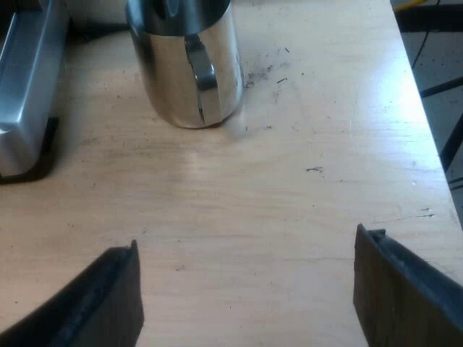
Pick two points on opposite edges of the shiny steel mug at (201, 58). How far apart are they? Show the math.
True size ~ 7.0 cm
Endpoints: (142, 68), (238, 52)
Size in the image = sqrt((238 - 142)**2 + (68 - 52)**2) = 97 px
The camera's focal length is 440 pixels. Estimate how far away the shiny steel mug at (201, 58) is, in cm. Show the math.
Distance from the camera = focal length * true size / size in the image = 440 * 7.0 / 97 = 31.8 cm
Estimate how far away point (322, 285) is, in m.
0.28
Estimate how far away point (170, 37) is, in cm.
27.7
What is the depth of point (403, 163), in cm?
32.4
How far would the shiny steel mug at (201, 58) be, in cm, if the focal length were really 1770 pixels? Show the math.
Distance from the camera = focal length * true size / size in the image = 1770 * 7.0 / 97 = 127.7 cm
